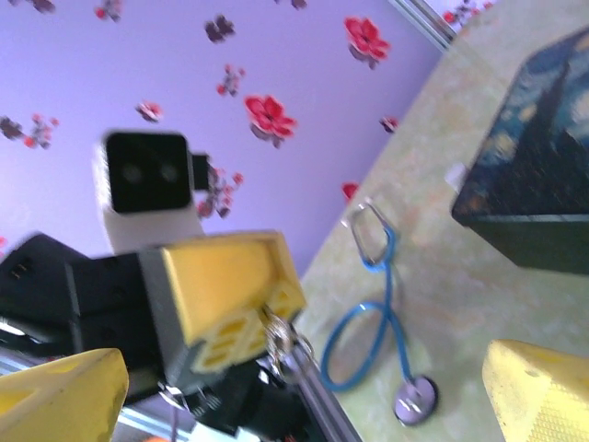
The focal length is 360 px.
Let me know the depth of point 119,313.
[a] 16 cm
[b] 8 cm
[c] 2 cm
[d] 4 cm
Answer: a
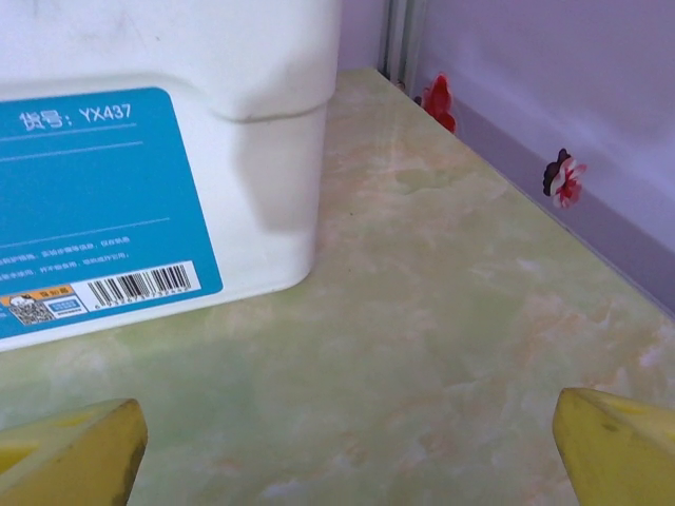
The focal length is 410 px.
Let me know the depth of point 548,244.
[a] 13 cm
[b] 90 cm
[c] 25 cm
[d] 48 cm
Answer: c
